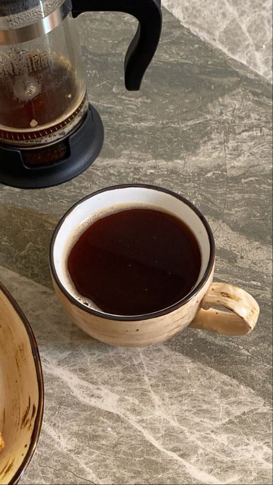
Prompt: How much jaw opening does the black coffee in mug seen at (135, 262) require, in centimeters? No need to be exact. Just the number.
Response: 8

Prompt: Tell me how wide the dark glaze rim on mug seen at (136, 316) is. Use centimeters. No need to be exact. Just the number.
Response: 9

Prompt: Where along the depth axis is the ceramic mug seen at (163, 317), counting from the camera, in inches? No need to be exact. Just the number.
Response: 21

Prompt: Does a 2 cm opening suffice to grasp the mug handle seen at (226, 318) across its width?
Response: no

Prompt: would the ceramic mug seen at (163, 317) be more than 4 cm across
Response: yes

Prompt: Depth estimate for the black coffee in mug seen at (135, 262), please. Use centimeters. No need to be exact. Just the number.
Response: 58

